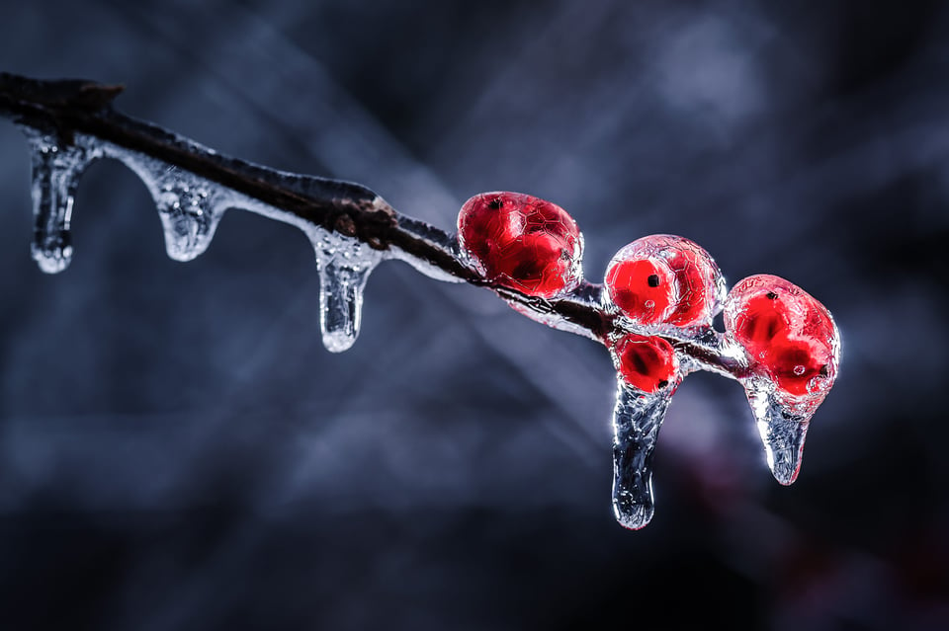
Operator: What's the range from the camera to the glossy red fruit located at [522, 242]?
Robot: 7.5 cm
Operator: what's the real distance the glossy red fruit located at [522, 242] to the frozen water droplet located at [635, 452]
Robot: 2.4 cm
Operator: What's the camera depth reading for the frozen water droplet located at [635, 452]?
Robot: 8.0 cm
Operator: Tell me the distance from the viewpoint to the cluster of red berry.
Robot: 7.3 cm
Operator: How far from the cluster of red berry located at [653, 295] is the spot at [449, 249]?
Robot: 2.0 cm
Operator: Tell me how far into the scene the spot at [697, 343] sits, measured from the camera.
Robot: 7.7 cm
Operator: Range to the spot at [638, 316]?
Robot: 7.4 cm
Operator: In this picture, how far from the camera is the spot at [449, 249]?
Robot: 7.8 cm
